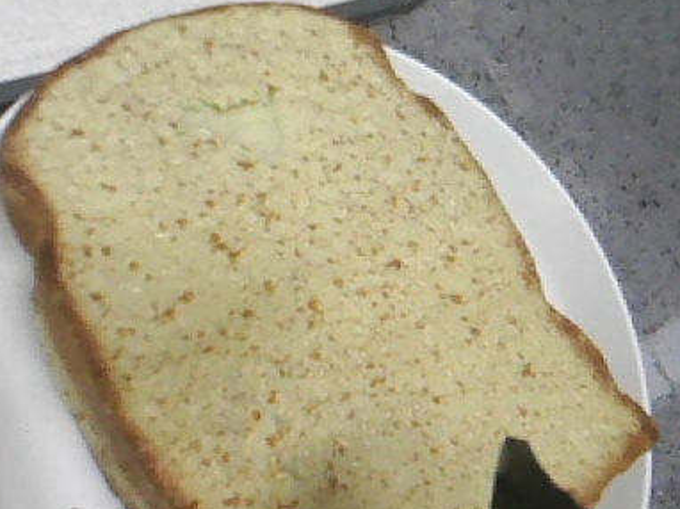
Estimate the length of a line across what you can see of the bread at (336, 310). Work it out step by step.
Actual size ≈ 10.9 cm
Edges: (103, 468), (499, 201)
Size in the image = √((499 − 103)² + (468 − 201)²) = 478 px
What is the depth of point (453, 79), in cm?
27.2
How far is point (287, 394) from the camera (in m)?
0.175
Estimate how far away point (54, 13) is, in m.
0.222
